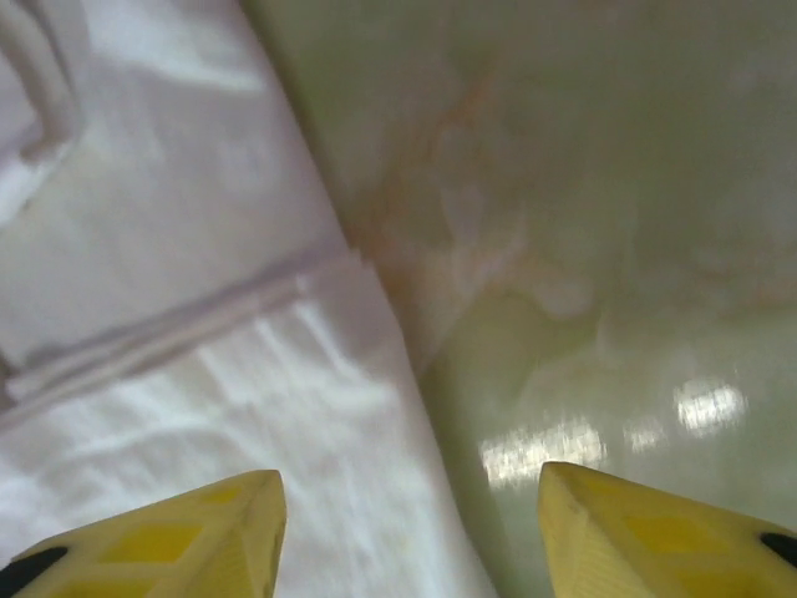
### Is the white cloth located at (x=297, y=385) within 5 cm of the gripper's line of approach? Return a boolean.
true

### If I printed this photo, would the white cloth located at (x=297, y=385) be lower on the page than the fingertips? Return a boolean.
false

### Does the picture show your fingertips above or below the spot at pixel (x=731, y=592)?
above

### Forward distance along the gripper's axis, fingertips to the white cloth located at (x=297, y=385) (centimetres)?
about 4.4 cm

